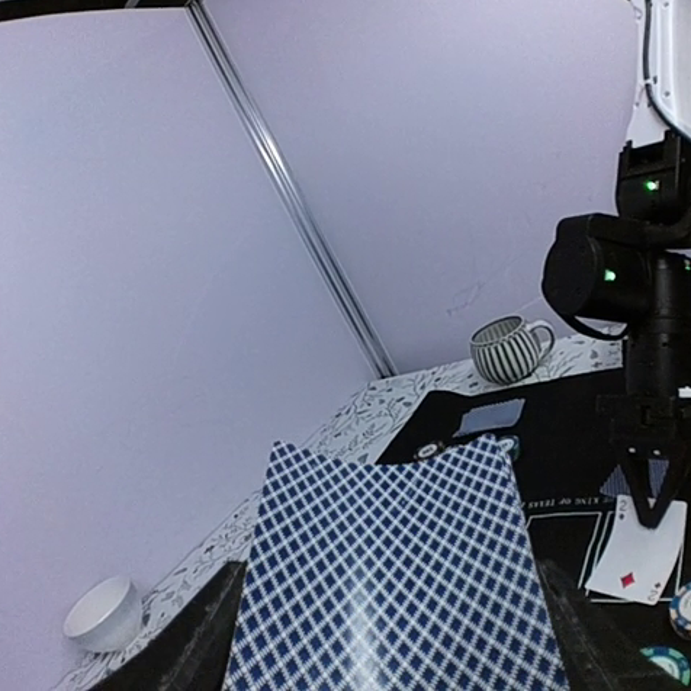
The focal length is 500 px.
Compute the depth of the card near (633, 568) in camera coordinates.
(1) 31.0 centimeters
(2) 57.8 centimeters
1
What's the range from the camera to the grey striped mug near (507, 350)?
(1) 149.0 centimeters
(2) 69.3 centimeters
2
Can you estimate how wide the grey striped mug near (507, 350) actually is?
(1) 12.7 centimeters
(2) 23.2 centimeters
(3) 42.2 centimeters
1
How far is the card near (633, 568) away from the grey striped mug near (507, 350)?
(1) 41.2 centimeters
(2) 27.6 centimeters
1
